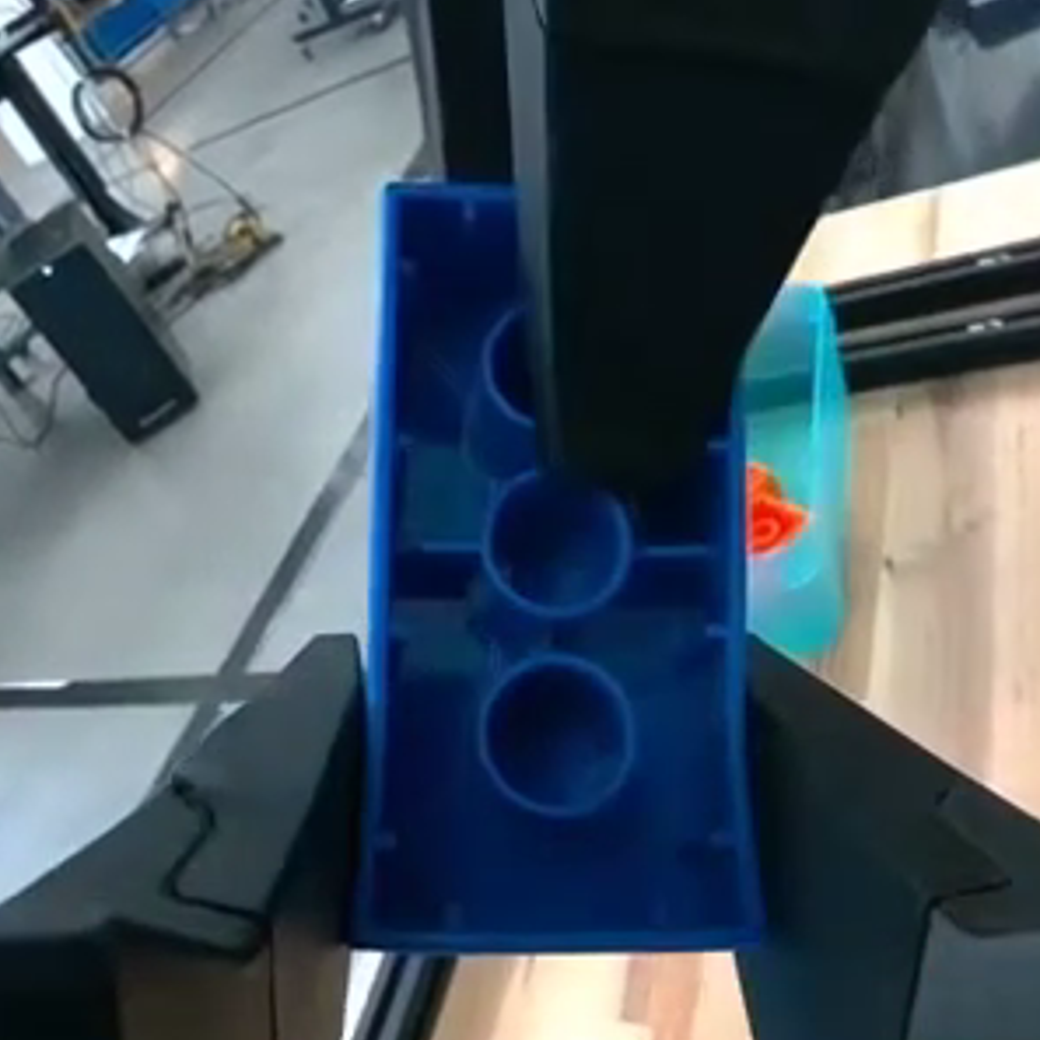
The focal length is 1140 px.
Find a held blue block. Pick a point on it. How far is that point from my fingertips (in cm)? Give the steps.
Where the fingertips would meet: pixel (536, 699), depth ≈ 11.0 cm
Held blue block: pixel (562, 576), depth ≈ 9.7 cm
Forward = object depth - fingertip depth = 9.7 - 11.0 = -1.3 cm
Right of the fingertips ≈ 0.1 cm
Down from the fingertips ≈ -1.3 cm
Straight-line distance = √(forward² + right² + down²) = √((-1.3)² + 0.1² + (-1.3)²) = 1.8 cm
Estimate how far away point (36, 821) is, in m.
2.194
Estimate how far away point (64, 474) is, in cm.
357.5
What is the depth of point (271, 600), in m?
2.480
